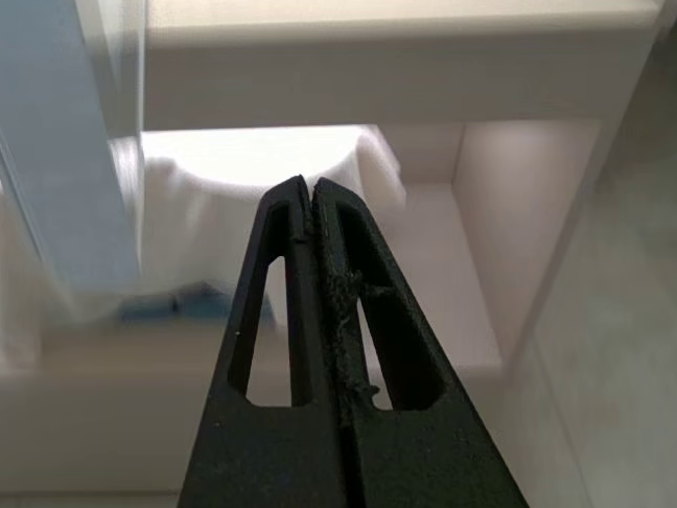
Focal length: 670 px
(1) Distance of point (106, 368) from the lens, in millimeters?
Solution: Around 863 millimeters
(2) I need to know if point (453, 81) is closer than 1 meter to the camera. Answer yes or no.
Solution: Yes
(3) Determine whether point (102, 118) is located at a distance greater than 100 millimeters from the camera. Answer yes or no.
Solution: Yes
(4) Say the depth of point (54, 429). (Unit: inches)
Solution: Around 37.5 inches
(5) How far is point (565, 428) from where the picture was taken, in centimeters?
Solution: Around 130.5 centimeters
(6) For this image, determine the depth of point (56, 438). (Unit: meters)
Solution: Around 0.974 meters
